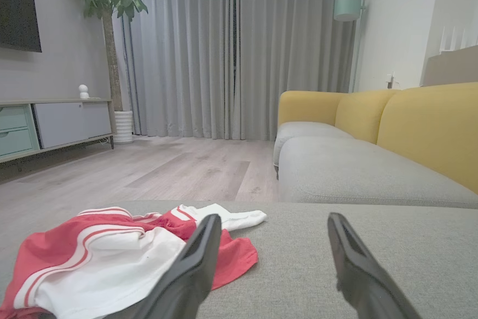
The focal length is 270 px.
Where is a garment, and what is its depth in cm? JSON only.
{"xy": [91, 266], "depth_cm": 25.2}
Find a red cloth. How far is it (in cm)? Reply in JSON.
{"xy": [52, 252], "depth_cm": 25.9}
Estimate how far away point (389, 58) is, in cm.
231.1
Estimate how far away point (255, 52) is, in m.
3.462
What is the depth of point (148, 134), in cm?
377.7
